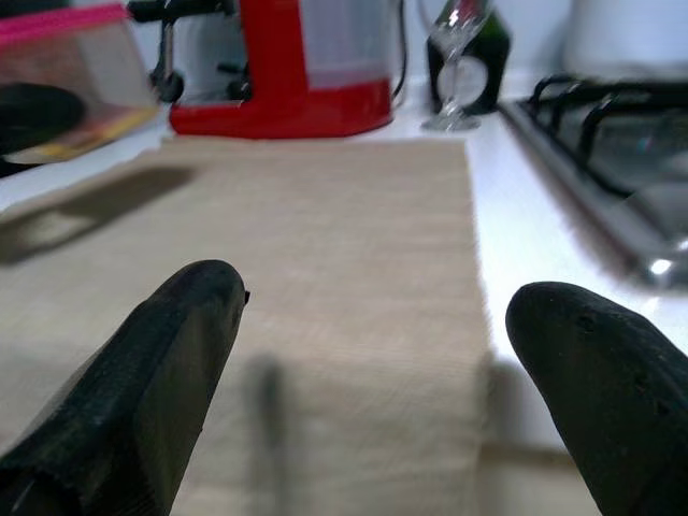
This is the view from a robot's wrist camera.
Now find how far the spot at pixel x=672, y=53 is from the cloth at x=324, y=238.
That's roughly 0.334 metres.
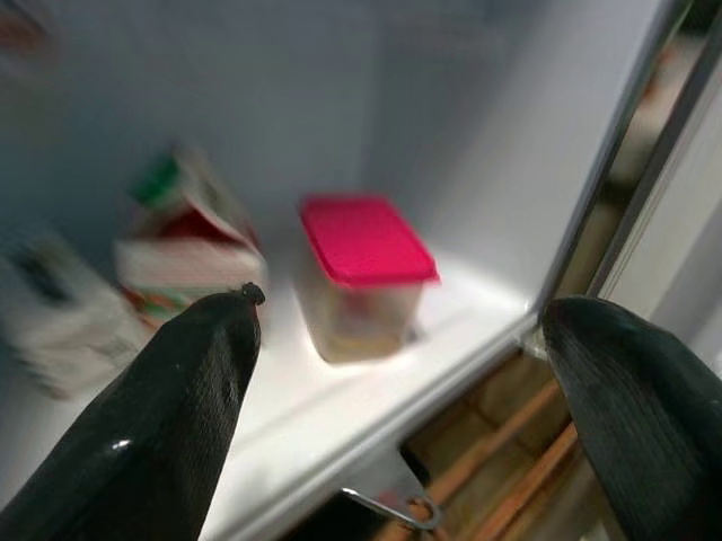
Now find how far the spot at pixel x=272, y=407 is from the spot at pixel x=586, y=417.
That's roughly 0.181 metres.
